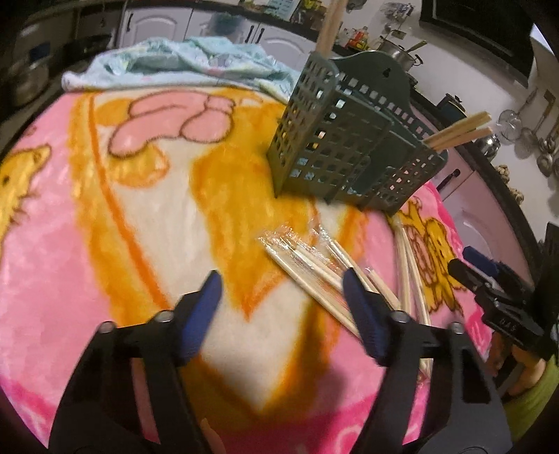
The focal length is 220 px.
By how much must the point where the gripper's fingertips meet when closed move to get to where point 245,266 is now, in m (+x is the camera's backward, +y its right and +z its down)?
(-0.012, -0.023, -0.005)

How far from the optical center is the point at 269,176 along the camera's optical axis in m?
0.20

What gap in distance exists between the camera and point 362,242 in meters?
0.21

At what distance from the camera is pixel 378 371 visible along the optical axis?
128 millimetres

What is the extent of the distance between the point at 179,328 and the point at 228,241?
0.281 feet

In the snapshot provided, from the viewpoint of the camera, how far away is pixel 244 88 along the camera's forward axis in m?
0.32

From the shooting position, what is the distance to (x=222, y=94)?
0.28m

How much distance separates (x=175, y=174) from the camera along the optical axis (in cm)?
16.3

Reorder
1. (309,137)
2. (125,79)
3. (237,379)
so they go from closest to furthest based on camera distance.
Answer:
(237,379)
(309,137)
(125,79)

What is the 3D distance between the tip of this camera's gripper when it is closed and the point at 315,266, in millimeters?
42

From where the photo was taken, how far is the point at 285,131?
188 millimetres

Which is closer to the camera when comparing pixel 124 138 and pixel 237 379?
pixel 237 379

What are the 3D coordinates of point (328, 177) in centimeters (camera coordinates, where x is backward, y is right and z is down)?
(-19.2, 4.5, -4.1)

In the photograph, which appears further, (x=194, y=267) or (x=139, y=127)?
(x=139, y=127)

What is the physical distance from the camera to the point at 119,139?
15.7 centimetres

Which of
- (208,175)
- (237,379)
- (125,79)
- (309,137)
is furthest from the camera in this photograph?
(125,79)

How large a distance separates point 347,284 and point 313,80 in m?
0.15

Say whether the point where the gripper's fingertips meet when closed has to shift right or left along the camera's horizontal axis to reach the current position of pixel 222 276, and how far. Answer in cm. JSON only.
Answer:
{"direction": "left", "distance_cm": 3.6}

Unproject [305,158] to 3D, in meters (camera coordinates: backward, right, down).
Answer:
(-0.173, 0.022, -0.053)

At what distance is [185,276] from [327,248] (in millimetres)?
116

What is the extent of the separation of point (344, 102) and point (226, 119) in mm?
161

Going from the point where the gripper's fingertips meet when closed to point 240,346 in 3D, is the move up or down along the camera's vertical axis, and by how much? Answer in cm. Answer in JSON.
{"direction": "down", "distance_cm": 3.8}

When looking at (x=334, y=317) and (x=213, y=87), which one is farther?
(x=213, y=87)

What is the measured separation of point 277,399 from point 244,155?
21.0 cm

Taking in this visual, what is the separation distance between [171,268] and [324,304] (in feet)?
0.35

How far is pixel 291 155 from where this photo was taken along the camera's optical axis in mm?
170

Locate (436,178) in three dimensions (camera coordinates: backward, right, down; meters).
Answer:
(-0.507, 0.470, -0.129)
